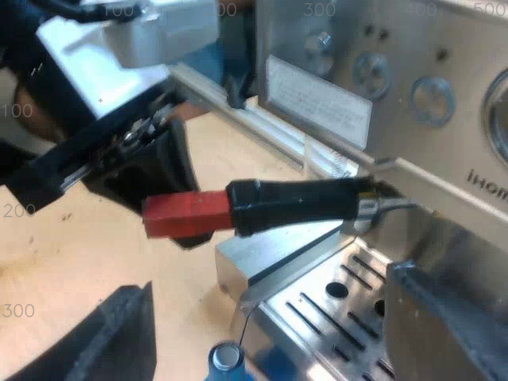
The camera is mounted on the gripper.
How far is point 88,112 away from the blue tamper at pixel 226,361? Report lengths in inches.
around 7.4 inches
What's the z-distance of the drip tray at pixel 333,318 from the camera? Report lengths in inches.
around 14.7 inches
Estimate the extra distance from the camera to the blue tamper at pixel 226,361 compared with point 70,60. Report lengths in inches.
around 3.6 inches
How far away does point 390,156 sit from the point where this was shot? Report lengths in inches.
around 8.7 inches
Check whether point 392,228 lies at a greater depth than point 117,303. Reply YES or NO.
YES
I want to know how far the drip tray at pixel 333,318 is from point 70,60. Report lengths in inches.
around 10.1 inches
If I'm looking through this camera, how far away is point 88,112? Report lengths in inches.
around 9.8 inches
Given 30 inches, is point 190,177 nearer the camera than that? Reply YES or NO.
YES
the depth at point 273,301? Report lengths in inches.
around 15.2 inches
